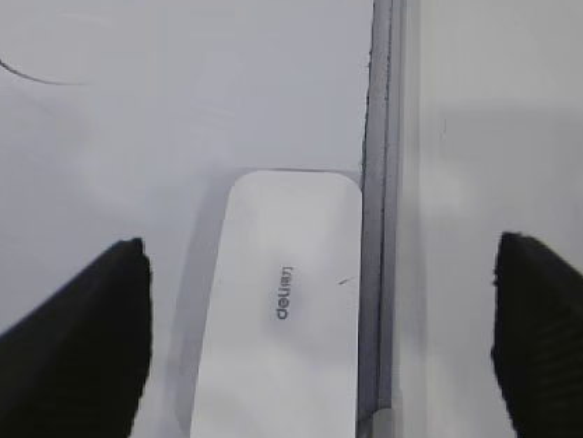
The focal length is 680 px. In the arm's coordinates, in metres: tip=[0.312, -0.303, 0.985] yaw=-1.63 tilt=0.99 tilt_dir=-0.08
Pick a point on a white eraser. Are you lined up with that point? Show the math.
White eraser: at (280, 323)
Spot straight below the gripper: (301, 435)
Offset right in the picture ≈ -0.009 m
Offset up in the picture ≈ 0.041 m
Picture right, in the arm's axes = (cos(yaw), sin(yaw)) = (cos(-1.63), sin(-1.63)) = (-0.059, -0.998)
Picture up, in the arm's axes = (-sin(yaw), cos(yaw)) = (0.998, -0.059)
Move = offset right · picture right + offset up · picture up = -0.009 · (-0.059, -0.998) + 0.041 · (0.998, -0.059) = (0.041, 0.007) m
New position = tip + move = (0.312, -0.303) + (0.041, 0.007) = (0.353, -0.296) m
Length of the move = √(0.041² + 0.007²) = 0.042 m
Lined up (within 0.02 m)? 0.042 ≥ 0.02, so no
